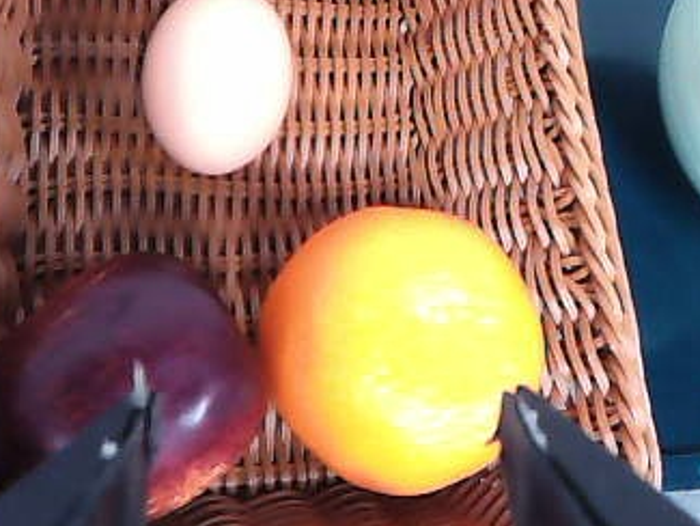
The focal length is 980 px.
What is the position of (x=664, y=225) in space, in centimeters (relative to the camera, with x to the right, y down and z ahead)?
(11.9, -1.4, 37.2)

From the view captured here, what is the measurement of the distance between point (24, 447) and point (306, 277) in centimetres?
8.0

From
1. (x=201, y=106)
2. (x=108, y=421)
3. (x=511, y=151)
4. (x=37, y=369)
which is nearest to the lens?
(x=108, y=421)

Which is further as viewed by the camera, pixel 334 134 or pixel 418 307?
pixel 334 134

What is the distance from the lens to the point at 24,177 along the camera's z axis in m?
0.28

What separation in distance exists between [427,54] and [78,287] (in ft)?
0.51

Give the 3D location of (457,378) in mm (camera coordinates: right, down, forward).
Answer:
(27, 29, 249)

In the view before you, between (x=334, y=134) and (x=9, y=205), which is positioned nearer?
(x=9, y=205)

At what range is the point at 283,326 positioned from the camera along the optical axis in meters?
0.26

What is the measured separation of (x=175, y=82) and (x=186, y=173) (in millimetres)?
39

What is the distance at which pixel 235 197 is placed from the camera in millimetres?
304

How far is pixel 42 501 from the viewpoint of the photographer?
9.8cm

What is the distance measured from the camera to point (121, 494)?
4.24 inches

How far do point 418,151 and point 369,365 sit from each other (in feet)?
0.36

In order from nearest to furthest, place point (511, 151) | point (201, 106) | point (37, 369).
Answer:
point (37, 369) → point (201, 106) → point (511, 151)

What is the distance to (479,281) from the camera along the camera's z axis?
0.26m

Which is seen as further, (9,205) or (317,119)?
(317,119)

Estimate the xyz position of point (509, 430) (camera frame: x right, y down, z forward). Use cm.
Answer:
(1.9, 2.0, 12.2)

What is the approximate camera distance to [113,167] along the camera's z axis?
0.29 meters

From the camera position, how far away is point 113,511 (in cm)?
10.6

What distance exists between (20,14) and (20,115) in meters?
0.03

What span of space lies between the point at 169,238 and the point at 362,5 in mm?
110

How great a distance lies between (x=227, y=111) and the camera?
0.27m
